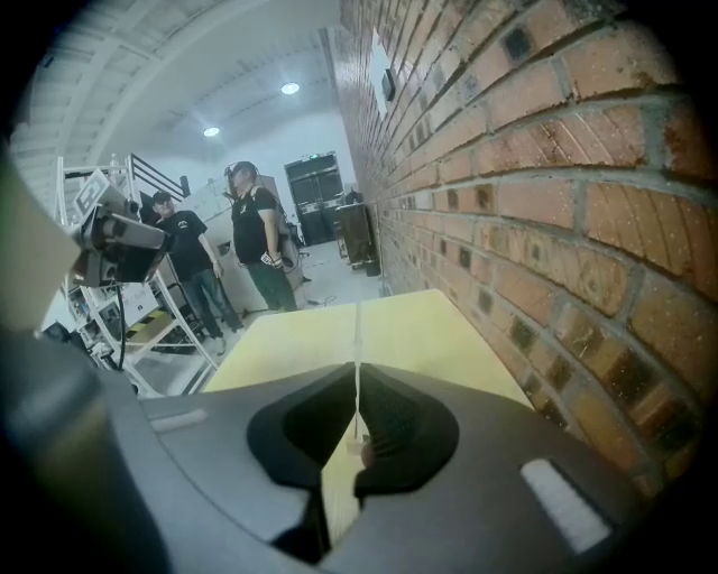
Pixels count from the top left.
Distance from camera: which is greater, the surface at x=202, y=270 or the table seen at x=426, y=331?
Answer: the surface at x=202, y=270
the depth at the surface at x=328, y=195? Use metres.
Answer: 4.93 m
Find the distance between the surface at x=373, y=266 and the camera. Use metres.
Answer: 2.51 m
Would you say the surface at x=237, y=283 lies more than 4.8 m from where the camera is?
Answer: no
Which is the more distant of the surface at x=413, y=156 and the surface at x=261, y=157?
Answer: the surface at x=261, y=157
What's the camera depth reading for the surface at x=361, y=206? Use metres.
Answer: 2.45 m
